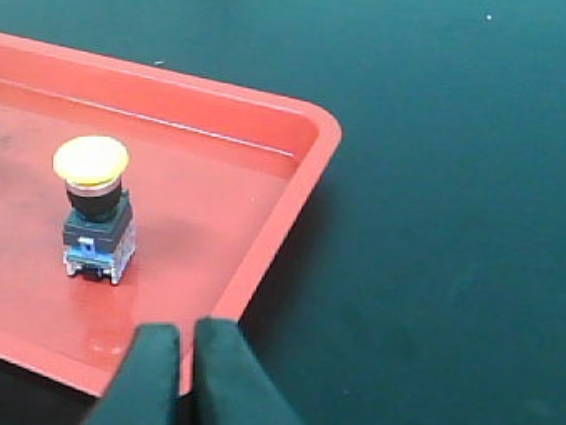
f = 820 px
Checking: how far is the spot at (342, 334) from my camera right now?
434 mm

What's the camera depth reading for the spot at (139, 109)?
573 mm

Can you tell me which is farther away, the spot at (193, 319) or the spot at (228, 112)?
the spot at (228, 112)

need distance the spot at (193, 319) to the spot at (543, 367)
173 mm

the depth at the spot at (218, 300)?
444 mm

The spot at (300, 0) — depth?
735 mm

